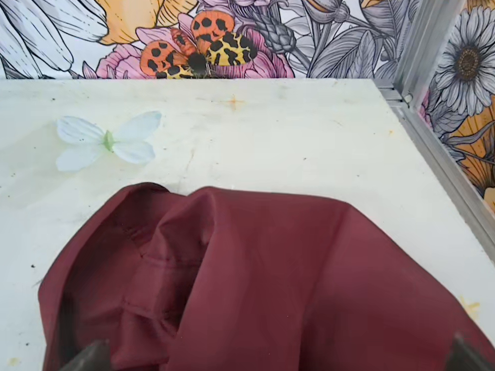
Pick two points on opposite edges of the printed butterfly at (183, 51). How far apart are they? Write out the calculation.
Actual size ≈ 13.6 cm
Edge pixels: (140, 66), (237, 33)
Apparent size = √((237 - 140)² + (66 - 33)²) = 102 px
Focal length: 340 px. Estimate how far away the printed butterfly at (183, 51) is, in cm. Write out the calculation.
Depth = focal length · actual size / apparent size = 340 · 13.6 / 102 = 45.3 cm
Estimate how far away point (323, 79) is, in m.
0.471
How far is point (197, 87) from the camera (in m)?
0.427
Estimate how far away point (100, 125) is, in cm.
35.7
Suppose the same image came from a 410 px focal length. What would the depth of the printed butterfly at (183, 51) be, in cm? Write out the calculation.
Depth = focal length · actual size / apparent size = 410 · 13.6 / 102 = 54.7 cm
